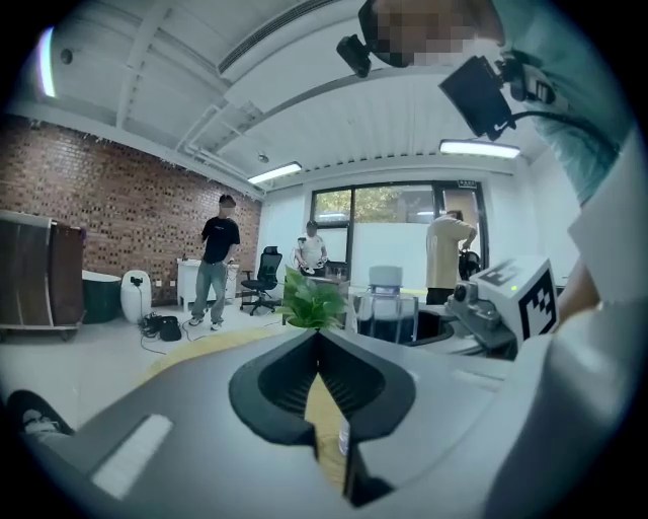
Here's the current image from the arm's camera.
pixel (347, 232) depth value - 10.2 feet
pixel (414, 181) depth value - 8.5 feet
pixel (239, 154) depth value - 8.0 feet
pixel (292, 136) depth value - 6.8 feet
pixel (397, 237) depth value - 9.0 feet
